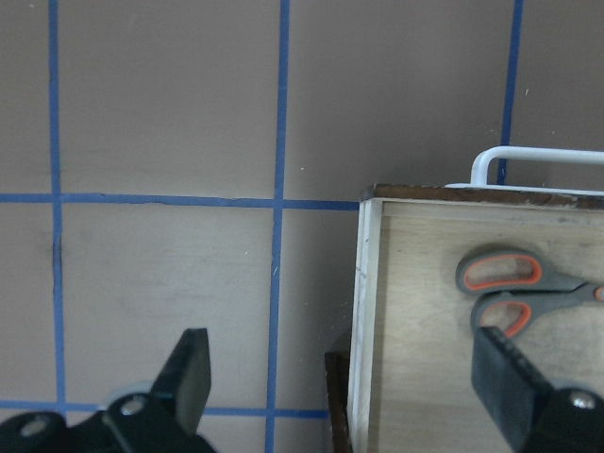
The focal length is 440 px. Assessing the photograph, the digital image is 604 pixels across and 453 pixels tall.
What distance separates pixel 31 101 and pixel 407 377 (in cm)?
46.4

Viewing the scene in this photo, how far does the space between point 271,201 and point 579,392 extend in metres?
0.397

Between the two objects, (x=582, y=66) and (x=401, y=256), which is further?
(x=582, y=66)

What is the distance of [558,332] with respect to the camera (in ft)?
1.214

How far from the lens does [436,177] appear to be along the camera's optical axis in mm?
474

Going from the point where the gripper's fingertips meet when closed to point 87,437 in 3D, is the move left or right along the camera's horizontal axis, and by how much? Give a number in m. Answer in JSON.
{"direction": "left", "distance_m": 0.060}

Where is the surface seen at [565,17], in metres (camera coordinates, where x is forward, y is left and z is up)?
(0.456, -0.266, 0.216)

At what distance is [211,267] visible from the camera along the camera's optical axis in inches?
19.05

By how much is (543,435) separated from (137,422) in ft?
0.260

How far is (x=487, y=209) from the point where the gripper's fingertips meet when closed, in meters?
0.225

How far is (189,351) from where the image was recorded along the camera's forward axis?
126mm

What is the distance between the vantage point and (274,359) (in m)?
0.496

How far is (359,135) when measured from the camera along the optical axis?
469 mm

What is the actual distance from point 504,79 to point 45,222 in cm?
51.3

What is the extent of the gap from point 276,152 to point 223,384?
267 millimetres

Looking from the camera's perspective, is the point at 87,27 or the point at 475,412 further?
the point at 87,27

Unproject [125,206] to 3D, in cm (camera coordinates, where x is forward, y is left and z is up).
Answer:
(47.6, 19.8, 2.0)

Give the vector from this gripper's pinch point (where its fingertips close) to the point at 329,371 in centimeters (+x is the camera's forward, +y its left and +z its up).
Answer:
(28.8, -0.9, -11.0)

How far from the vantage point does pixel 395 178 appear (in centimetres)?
47.4

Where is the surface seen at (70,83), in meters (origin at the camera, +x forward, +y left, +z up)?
(0.461, 0.251, 0.148)

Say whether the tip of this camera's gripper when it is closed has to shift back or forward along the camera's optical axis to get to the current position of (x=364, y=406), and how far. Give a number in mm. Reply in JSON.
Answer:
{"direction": "forward", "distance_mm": 162}

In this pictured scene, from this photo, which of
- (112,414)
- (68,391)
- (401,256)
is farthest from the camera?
(68,391)

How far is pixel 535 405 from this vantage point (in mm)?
104

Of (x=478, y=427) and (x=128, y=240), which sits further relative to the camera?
(x=128, y=240)

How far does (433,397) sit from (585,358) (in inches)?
5.24

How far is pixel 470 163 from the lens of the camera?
0.472 meters

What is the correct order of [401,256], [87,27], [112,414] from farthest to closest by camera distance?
[87,27] → [401,256] → [112,414]
